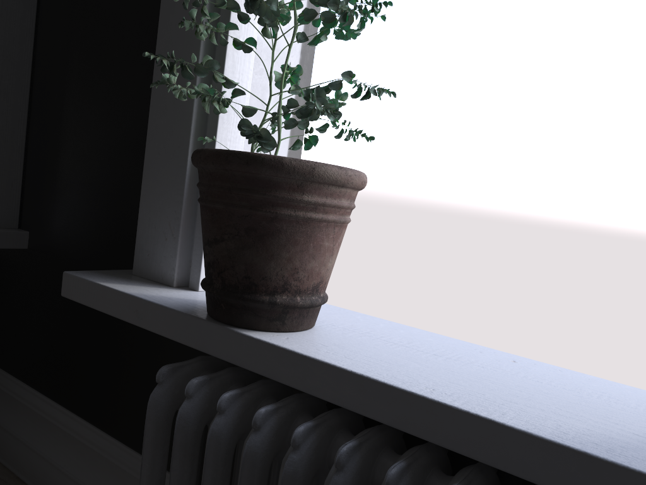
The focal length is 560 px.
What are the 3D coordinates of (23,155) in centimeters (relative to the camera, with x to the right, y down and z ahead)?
(-116, -38, 216)

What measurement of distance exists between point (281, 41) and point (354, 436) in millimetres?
1188

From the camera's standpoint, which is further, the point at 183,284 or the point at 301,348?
the point at 183,284

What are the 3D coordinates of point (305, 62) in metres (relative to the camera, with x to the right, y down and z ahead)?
(-0.06, -0.60, 1.75)

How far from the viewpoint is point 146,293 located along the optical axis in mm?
1319

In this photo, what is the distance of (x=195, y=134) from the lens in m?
1.42

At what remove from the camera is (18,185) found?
2.17 m

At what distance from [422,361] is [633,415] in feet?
1.16

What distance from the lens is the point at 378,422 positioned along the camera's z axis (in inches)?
49.0

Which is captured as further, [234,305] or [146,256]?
[146,256]

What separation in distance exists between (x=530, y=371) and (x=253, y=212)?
0.62 meters

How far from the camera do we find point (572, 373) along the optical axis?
1121 mm

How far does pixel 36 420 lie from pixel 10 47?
1.38 metres

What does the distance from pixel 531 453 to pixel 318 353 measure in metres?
0.39

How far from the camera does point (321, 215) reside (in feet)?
3.55

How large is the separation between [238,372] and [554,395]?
603 mm

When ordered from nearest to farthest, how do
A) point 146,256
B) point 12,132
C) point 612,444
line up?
point 612,444 → point 146,256 → point 12,132

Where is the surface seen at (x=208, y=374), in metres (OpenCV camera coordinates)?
(-0.22, 0.24, 1.10)

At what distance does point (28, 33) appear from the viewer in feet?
6.90

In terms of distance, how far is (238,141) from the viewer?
1455 mm

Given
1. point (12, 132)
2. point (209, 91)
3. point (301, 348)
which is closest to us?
point (301, 348)

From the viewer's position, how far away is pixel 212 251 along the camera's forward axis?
112 cm

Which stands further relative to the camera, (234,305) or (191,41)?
(191,41)
